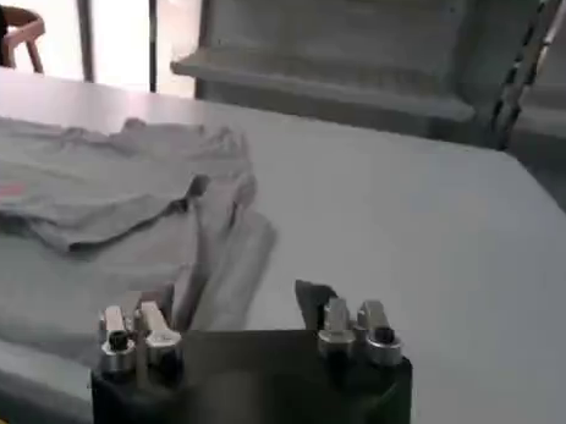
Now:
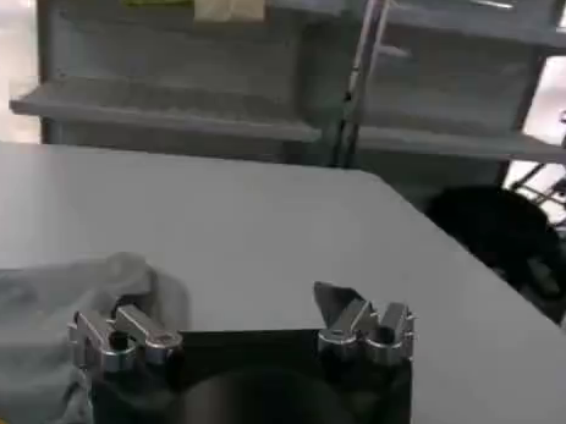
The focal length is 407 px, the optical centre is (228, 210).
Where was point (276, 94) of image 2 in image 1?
[432, 68]
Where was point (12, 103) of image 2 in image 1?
[173, 64]
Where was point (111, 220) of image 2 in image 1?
[223, 162]
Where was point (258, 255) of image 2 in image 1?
[342, 209]
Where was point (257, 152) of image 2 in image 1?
[400, 128]
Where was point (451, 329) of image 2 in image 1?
[520, 307]
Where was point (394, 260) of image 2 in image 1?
[487, 238]
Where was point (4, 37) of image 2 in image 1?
[176, 4]
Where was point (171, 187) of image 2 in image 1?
[283, 143]
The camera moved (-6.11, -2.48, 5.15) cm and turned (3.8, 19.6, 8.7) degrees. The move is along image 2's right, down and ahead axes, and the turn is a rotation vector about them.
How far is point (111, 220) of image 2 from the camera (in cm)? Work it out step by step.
Same point in image 1: (223, 162)
Lens distortion: small
With the camera's turn undone = (223, 162) rotated by (-3.8, -19.6, -8.7) degrees = (73, 200)
Shift in x = 73 - 111 = -38 px
Pixels from centre = 73 - 228 = -155 px
Depth = (focal length * move right - pixels from centre * move ahead) / shift = (407 * (-6.11) - (-155) * 5.15) / (-38) = (-2486.77 - (-798.25)) / (-38) = -1688.52 / (-38) = 44.4 cm
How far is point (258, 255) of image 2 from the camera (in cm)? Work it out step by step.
Same point in image 1: (342, 209)
Lens distortion: small
With the camera's turn undone = (342, 209) rotated by (-3.8, -19.6, -8.7) degrees = (201, 230)
Shift in x = 201 - 258 = -57 px
Pixels from centre = 201 - 228 = -27 px
Depth = (focal length * move right - pixels from centre * move ahead) / shift = (407 * (-6.11) - (-27) * 5.15) / (-57) = (-2486.77 - (-139.05)) / (-57) = -2347.72 / (-57) = 41.2 cm
